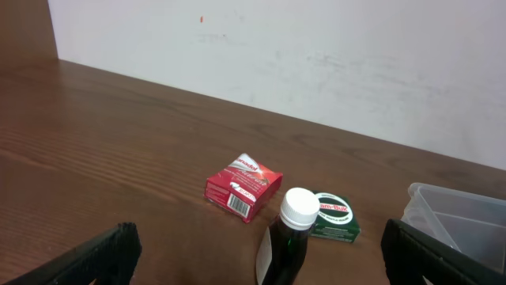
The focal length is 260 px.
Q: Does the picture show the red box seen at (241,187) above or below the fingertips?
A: The red box seen at (241,187) appears above the fingertips in the picture.
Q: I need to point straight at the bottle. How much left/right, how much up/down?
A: Along its own axes, the gripper should go toward the bottle by 2.3 centimetres to the right and 10.5 centimetres down.
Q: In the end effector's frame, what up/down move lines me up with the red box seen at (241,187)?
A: The TCP, moving up or down in gripper coordinates to center on the red box seen at (241,187), needs to go 11.7 centimetres down.
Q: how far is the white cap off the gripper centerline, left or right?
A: In the left-right direction, the white cap is displaced from the claw by 3.7 centimetres to the right.
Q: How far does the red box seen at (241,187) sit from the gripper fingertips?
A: Distance from the fingertips to the red box: 22.4 centimetres.
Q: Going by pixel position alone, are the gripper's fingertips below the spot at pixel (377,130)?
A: Yes.
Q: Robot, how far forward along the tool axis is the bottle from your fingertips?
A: Depth-wise, along the approach, the bottle lies in front of the fingers by 8.4 centimetres.
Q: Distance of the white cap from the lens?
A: The distance from the camera to the white cap comes out to 20.4 centimetres.
